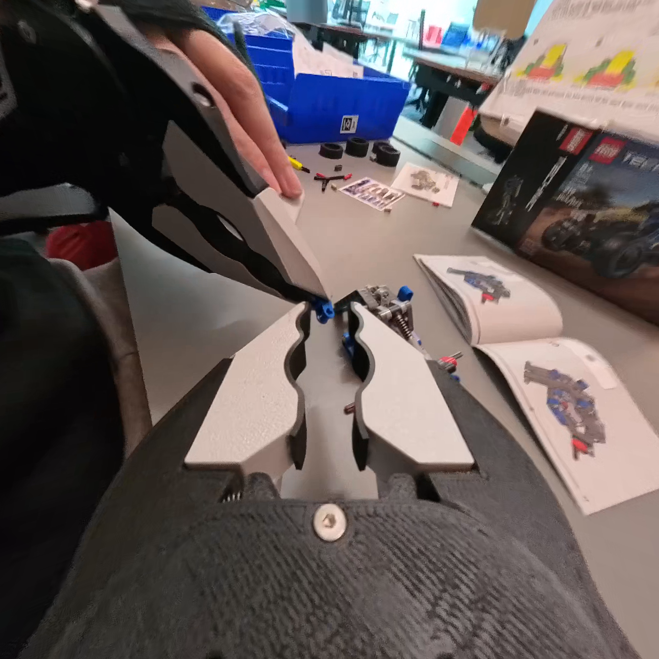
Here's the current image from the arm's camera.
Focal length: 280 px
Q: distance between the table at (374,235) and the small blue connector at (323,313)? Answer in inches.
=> Approximately 9.2 inches
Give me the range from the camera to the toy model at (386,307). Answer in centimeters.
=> Approximately 19.8 centimeters
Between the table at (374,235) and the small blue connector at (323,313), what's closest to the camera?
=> The small blue connector
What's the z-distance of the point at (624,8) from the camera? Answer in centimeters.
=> Approximately 34.9 centimeters
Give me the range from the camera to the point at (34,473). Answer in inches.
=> Approximately 5.7 inches
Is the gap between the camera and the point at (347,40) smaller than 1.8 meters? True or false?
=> False
